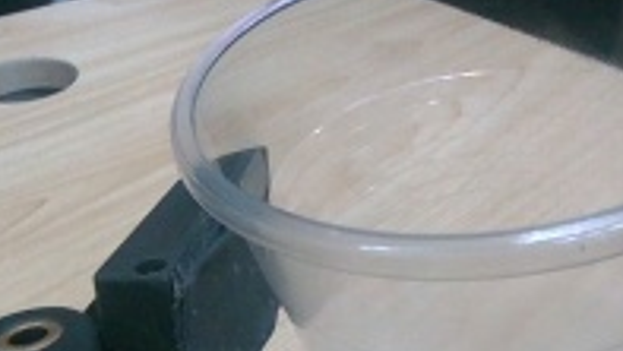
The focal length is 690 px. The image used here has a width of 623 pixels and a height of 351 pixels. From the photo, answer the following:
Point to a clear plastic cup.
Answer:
[485, 194]

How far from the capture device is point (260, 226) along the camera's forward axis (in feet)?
0.213

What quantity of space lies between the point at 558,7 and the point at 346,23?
30mm

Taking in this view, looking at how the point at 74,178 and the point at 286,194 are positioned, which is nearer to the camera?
the point at 286,194

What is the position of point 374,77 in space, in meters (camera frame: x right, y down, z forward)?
(0.010, -0.014, 0.100)

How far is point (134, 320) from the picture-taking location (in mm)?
75

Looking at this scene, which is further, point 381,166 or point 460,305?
point 381,166

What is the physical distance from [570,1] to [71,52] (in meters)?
0.349

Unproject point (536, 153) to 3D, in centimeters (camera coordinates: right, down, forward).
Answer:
(3.4, -0.3, 10.1)

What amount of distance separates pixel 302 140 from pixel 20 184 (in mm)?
226

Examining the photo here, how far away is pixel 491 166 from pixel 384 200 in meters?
0.018

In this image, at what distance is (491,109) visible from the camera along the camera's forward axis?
10.0cm

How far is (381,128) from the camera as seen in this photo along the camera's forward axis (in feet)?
0.339

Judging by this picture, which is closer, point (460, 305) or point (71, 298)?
point (460, 305)

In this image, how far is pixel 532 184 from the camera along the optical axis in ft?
0.341

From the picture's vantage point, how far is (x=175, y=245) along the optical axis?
80 mm

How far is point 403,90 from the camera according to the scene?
10.1cm

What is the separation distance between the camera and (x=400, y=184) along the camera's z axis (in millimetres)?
110
